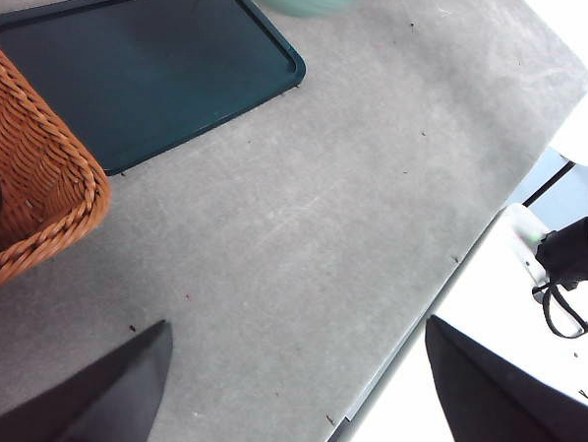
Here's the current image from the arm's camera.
Am I right that the tray @ (146, 64) is closer to the camera than the point at (47, 356), or not? no
How far are the tray @ (146, 64) and the point at (443, 75) from each other in mm? Roughly is fine. Say it as you would aloud. three hundred ninety-seven millimetres
Please compare the point at (541, 138) and the point at (408, 225) and say which is nearer to the camera. the point at (408, 225)
quick q: the point at (249, 46) farther from cam than the point at (565, 100)? no
Range to the point at (443, 75) in mm? Roughly is fine. Say it as you would aloud. six hundred ten millimetres
Tell me the distance from the viewpoint to the point at (182, 69). I need it in mm. Roughly is fine. Say it as you would aloud. four hundred twenty-four millimetres
How far off is the point at (408, 225) from the point at (249, 46) in mm? Roughly is fine. Say it as you would aloud. two hundred fifty-two millimetres
I want to know how far the point at (47, 356) is from the point at (541, 138). I need it in mm. Roughly is fine. Say it as you would aloud. six hundred fifty-seven millimetres
